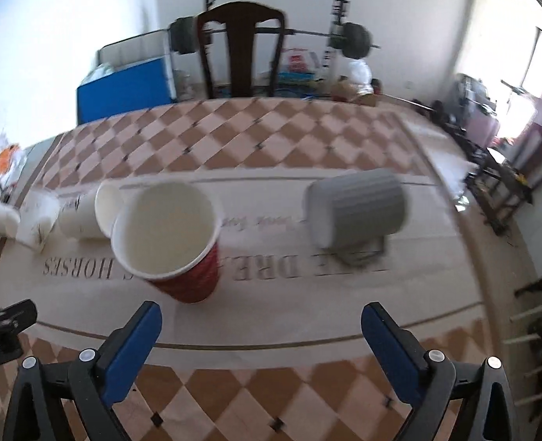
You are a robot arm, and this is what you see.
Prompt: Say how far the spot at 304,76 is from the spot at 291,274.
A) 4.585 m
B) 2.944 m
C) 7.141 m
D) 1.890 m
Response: D

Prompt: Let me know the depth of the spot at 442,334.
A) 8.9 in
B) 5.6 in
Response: A

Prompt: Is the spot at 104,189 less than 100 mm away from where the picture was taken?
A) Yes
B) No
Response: B

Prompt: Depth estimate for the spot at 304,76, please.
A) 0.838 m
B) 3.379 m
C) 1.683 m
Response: C

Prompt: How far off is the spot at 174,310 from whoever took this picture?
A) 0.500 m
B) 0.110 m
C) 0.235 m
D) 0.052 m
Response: C

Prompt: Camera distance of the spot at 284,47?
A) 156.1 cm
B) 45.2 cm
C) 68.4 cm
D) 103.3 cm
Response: A

